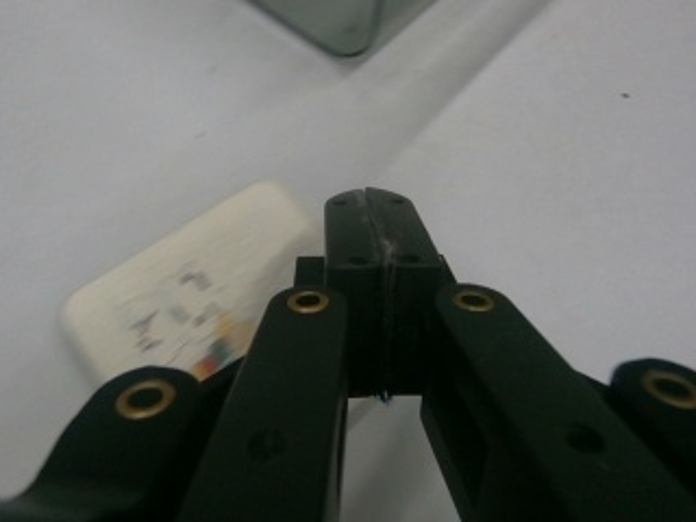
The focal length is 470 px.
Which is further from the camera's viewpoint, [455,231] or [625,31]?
[625,31]

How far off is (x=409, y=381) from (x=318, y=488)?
1.68 inches

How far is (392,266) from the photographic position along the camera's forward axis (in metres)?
0.084

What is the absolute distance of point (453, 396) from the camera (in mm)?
74

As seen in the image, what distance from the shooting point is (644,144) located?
0.479 ft

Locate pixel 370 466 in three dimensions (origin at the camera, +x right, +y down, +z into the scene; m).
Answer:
(0.005, 0.045, 0.102)

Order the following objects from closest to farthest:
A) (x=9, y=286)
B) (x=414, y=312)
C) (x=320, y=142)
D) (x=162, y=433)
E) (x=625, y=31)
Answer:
1. (x=162, y=433)
2. (x=414, y=312)
3. (x=9, y=286)
4. (x=320, y=142)
5. (x=625, y=31)

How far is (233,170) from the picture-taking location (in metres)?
0.124

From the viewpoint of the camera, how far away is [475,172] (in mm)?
134

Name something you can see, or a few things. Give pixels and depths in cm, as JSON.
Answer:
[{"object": "small cream-white card", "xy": [177, 288], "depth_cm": 10.9}, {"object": "box", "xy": [340, 22], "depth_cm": 14.7}]

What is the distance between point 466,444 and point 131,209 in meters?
0.093

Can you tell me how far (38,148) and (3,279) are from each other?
37 mm

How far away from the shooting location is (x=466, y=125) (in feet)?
0.460

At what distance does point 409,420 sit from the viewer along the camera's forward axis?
0.106 m

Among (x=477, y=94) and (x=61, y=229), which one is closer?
(x=61, y=229)

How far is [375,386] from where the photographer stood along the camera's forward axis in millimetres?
87

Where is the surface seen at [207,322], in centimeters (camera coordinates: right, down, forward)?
(-3.2, 1.4, 10.8)

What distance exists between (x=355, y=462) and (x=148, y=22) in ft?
0.457
